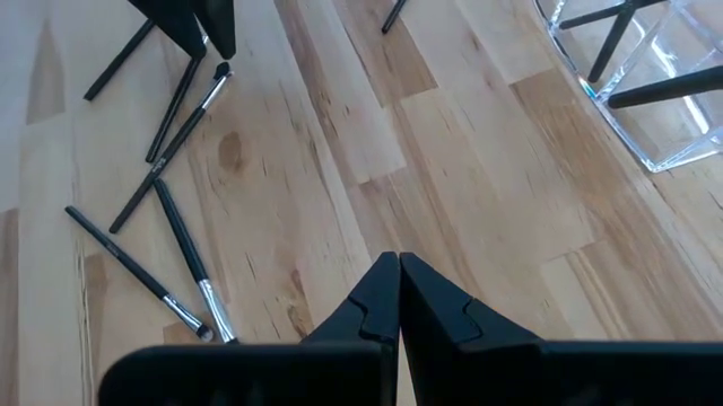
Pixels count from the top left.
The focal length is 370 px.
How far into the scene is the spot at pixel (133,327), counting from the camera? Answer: 8.6 inches
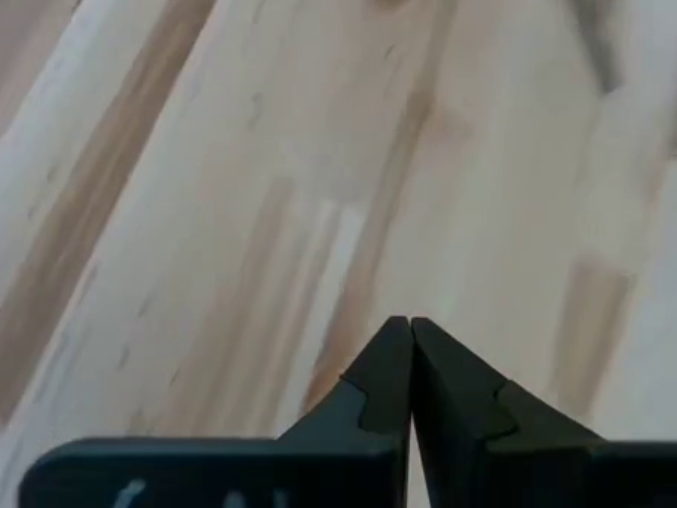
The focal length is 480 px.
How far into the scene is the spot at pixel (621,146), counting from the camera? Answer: 8.7 inches
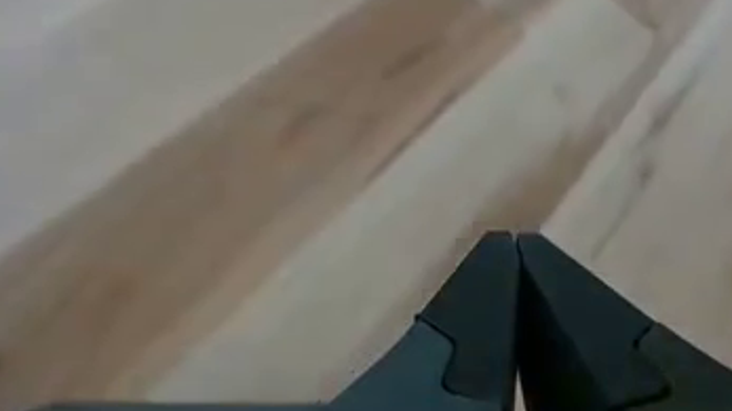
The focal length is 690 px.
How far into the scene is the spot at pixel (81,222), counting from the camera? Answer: 6.6 inches
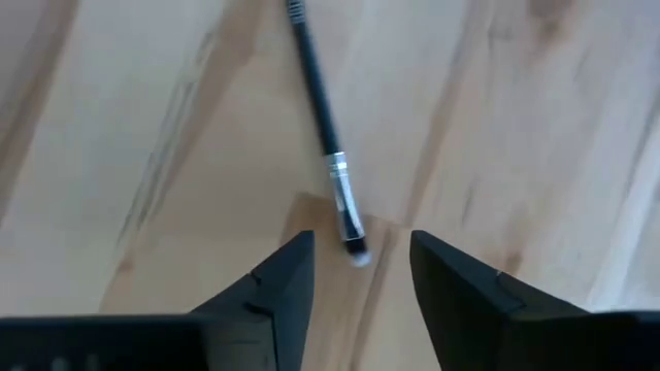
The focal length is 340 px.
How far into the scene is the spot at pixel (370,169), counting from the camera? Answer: 4.7 inches
